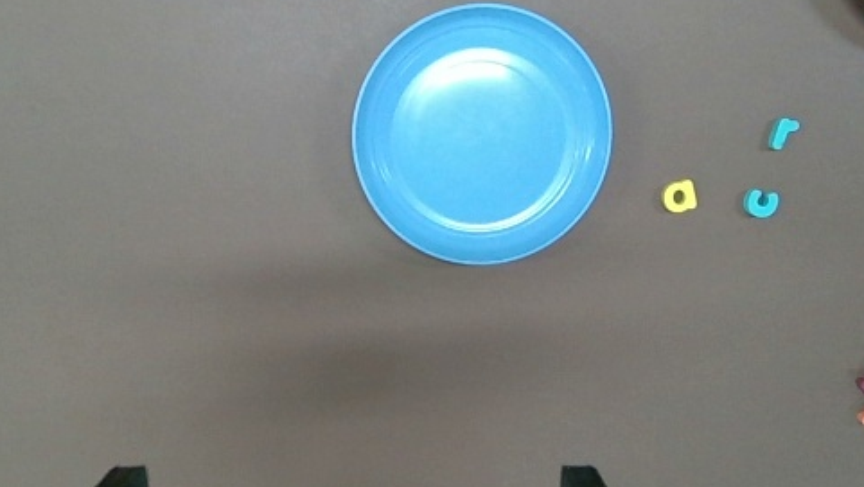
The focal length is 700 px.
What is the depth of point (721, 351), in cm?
58.4
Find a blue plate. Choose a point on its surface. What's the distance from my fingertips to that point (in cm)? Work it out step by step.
Where the fingertips would meet: pixel (357, 481), depth ≈ 16.4 cm
Blue plate: pixel (480, 130), depth ≈ 54.4 cm
Ahead = object depth - fingertip depth = 54.4 - 16.4 = 38.0 cm
Right of the fingertips ≈ 7.3 cm
Down from the fingertips ≈ -13.1 cm
Distance = √(ahead² + right² + down²) = √(38.0² + 7.3² + (-13.1)²) = 40.9 cm
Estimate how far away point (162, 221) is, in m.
0.561
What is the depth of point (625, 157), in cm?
55.7
